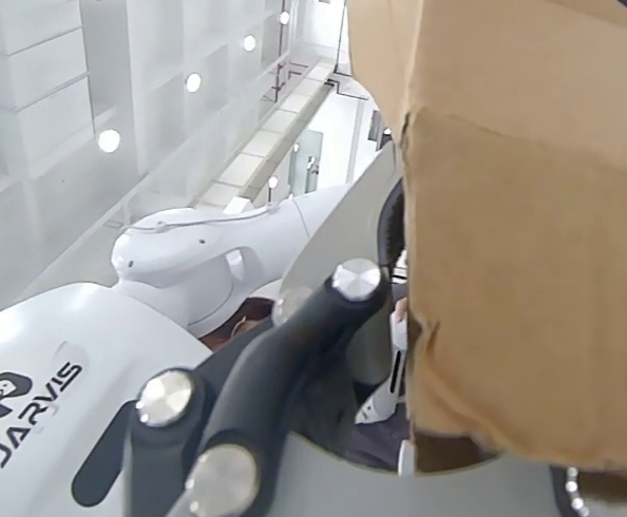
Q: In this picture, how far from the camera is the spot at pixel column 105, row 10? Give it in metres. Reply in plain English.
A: The spot at pixel column 105, row 10 sits 5.040 metres from the camera.
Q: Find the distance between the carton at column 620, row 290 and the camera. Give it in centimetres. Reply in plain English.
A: The distance between the lens and the carton at column 620, row 290 is 6.5 centimetres.
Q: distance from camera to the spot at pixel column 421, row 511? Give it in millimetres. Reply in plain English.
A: Seen from the camera, the spot at pixel column 421, row 511 lies at a depth of 63 millimetres.
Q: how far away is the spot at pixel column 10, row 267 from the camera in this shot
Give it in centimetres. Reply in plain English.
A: The camera is separated from the spot at pixel column 10, row 267 by 524.9 centimetres.
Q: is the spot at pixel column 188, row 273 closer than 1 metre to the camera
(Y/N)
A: Y.
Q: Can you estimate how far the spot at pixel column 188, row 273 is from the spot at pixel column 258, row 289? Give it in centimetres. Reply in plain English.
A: The straight-line distance between the spot at pixel column 258, row 289 and the spot at pixel column 188, row 273 is 8.7 centimetres.
